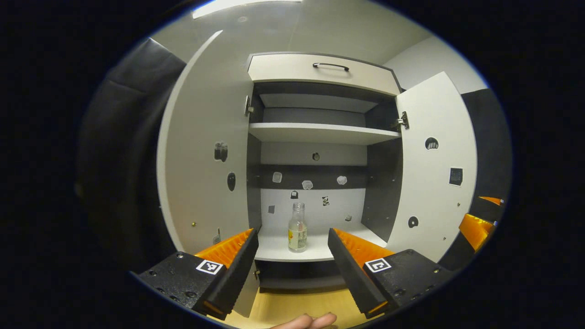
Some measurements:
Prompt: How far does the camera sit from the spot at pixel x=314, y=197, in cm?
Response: I'd estimate 66.1cm.

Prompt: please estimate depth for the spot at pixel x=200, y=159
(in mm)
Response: It's roughly 173mm from the lens.

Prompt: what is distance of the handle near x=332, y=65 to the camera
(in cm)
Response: Depth: 35.8cm.

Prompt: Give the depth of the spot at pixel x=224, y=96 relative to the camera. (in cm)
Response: Roughly 21.8cm from the viewpoint.

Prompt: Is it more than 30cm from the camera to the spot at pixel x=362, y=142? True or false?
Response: true

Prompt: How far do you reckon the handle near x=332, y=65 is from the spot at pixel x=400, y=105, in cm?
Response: roughly 27.8cm

